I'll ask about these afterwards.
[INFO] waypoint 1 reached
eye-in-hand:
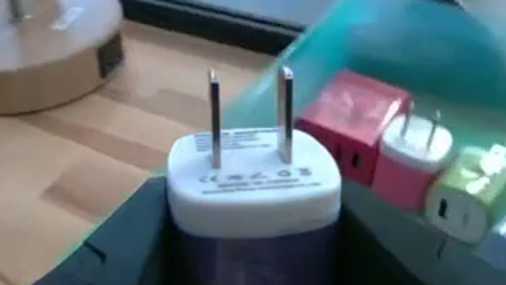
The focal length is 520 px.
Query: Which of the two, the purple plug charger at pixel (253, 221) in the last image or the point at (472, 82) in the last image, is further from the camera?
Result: point at (472, 82) in the last image
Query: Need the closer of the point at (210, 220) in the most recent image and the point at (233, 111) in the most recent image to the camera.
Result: point at (210, 220) in the most recent image
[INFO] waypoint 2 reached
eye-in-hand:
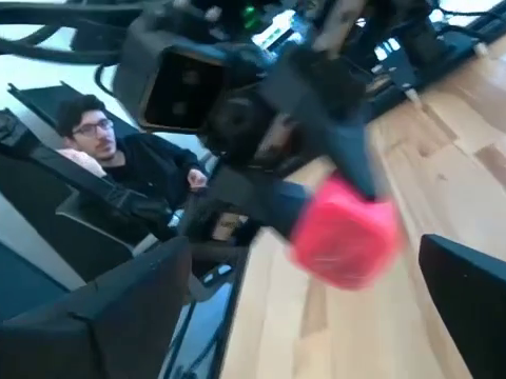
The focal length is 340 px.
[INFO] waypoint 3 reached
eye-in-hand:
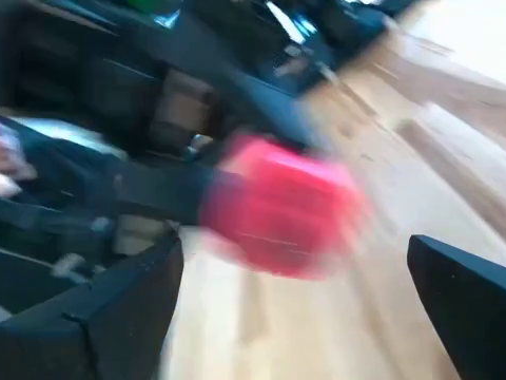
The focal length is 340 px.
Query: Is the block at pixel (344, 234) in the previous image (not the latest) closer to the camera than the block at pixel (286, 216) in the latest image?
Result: No
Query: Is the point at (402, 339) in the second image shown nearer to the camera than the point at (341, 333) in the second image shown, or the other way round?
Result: point at (402, 339) in the second image shown
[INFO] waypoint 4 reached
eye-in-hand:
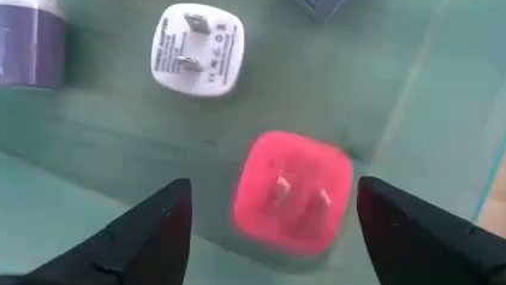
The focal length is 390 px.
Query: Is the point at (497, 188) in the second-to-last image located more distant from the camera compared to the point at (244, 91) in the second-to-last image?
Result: Yes
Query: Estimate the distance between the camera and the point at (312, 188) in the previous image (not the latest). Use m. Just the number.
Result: 0.089
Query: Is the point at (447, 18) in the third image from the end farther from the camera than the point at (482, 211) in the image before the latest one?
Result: Yes
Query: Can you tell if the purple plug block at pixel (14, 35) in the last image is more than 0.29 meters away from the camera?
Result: No
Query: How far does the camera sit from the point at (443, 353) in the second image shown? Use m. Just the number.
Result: 0.212
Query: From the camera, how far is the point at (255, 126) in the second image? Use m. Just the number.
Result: 0.195
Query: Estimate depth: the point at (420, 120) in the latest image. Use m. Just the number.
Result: 0.163
